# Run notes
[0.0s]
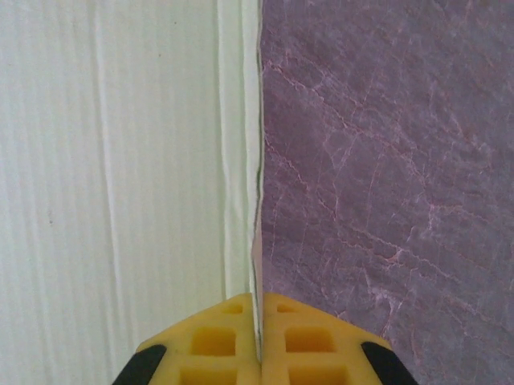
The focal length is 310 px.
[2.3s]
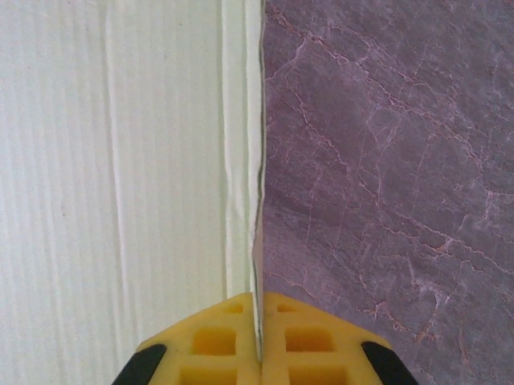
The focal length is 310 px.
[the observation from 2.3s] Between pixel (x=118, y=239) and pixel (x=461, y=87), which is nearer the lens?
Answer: pixel (x=118, y=239)
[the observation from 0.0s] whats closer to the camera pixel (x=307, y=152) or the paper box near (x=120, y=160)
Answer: the paper box near (x=120, y=160)
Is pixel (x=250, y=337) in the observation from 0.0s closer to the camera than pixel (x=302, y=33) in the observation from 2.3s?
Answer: yep
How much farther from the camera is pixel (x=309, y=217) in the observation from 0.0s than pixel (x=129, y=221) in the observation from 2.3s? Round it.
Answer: 3 cm
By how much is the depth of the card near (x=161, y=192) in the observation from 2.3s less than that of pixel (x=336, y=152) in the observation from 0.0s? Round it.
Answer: 4 cm
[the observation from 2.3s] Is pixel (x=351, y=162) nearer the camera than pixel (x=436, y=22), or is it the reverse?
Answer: pixel (x=351, y=162)
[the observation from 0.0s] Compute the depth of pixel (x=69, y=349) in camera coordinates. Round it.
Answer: 13 cm
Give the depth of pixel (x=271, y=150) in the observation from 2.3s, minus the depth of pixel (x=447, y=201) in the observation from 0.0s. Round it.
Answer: -7 cm
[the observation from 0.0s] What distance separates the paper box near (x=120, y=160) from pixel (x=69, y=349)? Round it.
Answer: 8 cm
